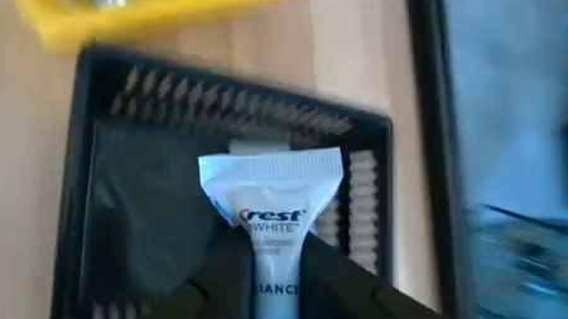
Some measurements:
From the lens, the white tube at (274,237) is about 9 cm away.
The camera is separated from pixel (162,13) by 15 cm.
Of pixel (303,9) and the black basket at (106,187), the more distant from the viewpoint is pixel (303,9).
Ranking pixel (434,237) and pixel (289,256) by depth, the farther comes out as pixel (434,237).
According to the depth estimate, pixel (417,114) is 33 cm from the camera.
